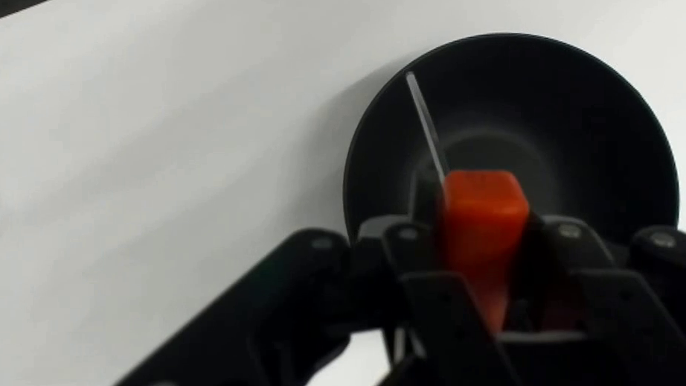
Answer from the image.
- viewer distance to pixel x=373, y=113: 32.1 cm
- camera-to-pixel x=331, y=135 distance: 38.2 cm
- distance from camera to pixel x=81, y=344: 37.2 cm
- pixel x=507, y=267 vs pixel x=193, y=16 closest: Pixel x=507, y=267
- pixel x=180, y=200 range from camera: 38.0 cm
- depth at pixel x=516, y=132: 36.6 cm
